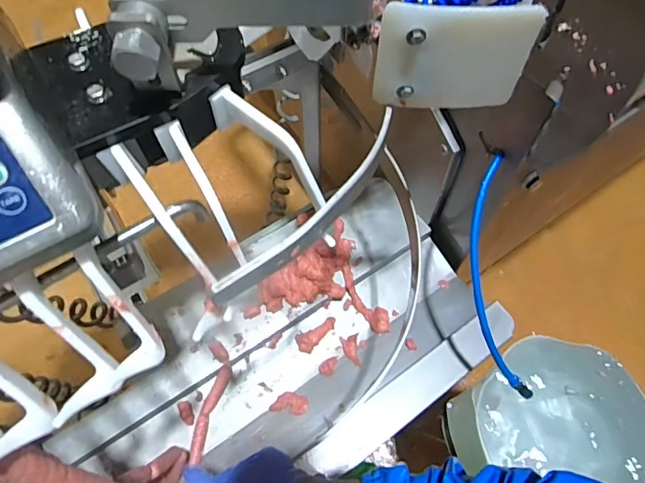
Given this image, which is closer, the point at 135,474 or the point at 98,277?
the point at 98,277

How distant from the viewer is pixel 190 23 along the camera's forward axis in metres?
0.368

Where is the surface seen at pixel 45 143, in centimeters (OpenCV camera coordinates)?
(-18.2, -6.6, 32.5)

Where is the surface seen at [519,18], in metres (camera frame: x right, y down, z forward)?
(0.166, -0.188, 0.370)

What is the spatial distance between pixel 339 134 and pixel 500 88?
0.626m

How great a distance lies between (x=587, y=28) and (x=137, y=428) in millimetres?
920

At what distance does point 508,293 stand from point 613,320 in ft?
1.200

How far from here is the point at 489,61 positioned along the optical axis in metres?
0.413

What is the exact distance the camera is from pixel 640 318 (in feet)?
5.237

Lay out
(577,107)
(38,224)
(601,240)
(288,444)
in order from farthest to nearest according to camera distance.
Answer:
(601,240)
(288,444)
(577,107)
(38,224)

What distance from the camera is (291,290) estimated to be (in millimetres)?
943

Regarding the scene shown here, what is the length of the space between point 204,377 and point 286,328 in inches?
6.76

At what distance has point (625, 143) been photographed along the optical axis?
1286 millimetres

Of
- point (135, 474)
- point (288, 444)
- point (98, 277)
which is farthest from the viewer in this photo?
point (288, 444)

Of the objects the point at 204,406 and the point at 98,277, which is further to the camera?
the point at 204,406

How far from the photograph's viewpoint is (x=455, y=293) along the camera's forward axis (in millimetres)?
1040

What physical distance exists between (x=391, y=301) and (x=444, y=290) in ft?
0.418

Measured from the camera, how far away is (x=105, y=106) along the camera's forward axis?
1.336ft

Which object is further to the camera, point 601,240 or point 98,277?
point 601,240

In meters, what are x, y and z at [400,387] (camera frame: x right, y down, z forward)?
(0.152, 0.278, 0.908)

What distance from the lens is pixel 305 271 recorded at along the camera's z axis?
0.930 metres

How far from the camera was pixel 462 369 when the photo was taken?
2.931ft

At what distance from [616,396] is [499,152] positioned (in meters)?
0.449
